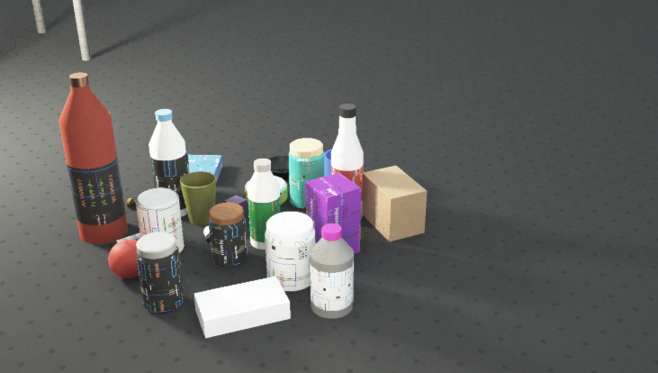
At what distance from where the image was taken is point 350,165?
1.395 m

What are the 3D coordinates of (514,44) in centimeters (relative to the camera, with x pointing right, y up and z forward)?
(61.1, 46.7, 247.1)

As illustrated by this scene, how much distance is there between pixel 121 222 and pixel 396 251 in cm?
51.3

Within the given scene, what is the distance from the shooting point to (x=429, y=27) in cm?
265.2

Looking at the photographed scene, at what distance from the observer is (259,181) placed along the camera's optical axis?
1.321 meters

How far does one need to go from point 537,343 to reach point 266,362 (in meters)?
0.409

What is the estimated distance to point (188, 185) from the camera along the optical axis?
145.7cm

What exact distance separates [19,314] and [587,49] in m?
1.917

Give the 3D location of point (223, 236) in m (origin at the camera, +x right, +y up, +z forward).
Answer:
(-0.180, -0.085, 1.289)

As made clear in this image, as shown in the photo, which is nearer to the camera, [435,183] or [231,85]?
[435,183]

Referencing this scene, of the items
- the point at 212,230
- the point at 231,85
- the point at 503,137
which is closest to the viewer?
the point at 212,230

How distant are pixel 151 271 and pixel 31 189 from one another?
56.0 cm

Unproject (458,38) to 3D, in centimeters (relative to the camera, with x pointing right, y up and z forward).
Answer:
(43.8, 50.0, 253.5)

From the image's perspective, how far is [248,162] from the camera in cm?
169.5

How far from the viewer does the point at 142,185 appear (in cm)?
160.1

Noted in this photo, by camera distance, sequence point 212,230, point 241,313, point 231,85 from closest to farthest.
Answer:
point 241,313
point 212,230
point 231,85

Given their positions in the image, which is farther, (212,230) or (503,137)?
(503,137)

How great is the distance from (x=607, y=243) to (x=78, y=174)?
964mm

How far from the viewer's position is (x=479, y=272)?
1.306 metres

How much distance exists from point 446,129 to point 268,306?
85.2 centimetres

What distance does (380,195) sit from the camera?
54.72 inches

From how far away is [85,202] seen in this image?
1354 millimetres

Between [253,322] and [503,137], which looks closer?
[253,322]
